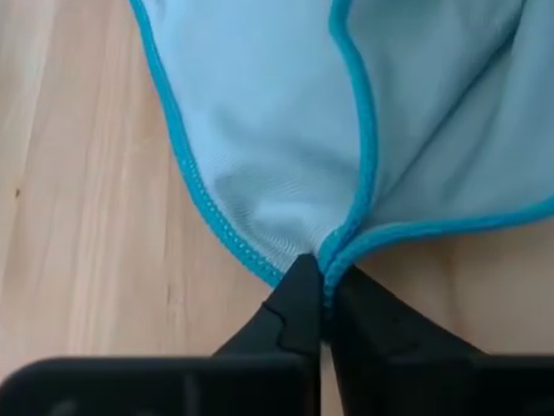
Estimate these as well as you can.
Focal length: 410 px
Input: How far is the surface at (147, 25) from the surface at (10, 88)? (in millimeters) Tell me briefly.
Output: From the surface at (147, 25) to the surface at (10, 88) it is 107 mm.
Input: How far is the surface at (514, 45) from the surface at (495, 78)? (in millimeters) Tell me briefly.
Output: From the surface at (514, 45) to the surface at (495, 78) it is 10 mm.
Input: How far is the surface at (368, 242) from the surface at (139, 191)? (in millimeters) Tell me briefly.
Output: From the surface at (368, 242) to the surface at (139, 191) it is 105 mm.
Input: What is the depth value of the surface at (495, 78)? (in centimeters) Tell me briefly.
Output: The surface at (495, 78) sits 11.6 cm from the camera.
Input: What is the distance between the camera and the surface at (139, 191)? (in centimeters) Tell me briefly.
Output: From the viewpoint of this photo, the surface at (139, 191) is 16.9 cm away.
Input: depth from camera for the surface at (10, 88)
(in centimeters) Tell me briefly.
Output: Along the camera's viewing axis, the surface at (10, 88) is 23.8 cm out.
